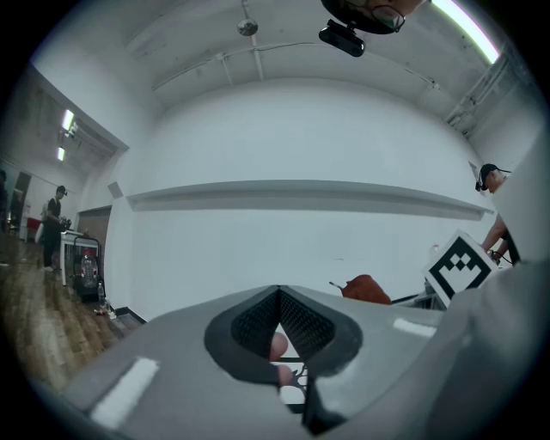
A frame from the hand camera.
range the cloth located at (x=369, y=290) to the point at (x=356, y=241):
68.8 centimetres
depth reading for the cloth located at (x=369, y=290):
17.4 centimetres
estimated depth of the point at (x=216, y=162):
84.3 centimetres
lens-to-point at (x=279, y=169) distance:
77.3 centimetres
